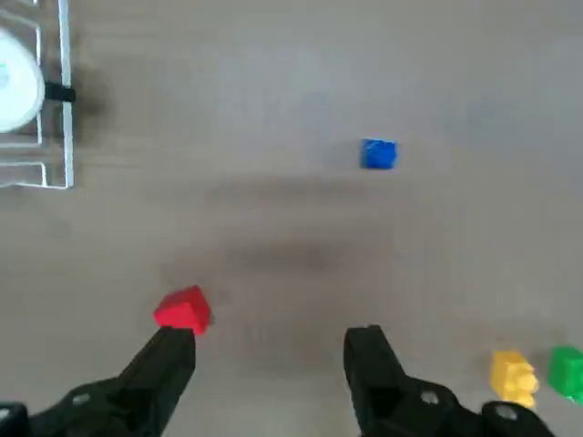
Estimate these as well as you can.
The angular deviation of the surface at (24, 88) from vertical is 67°.
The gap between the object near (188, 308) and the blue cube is 25.9 cm.
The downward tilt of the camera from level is 77°.
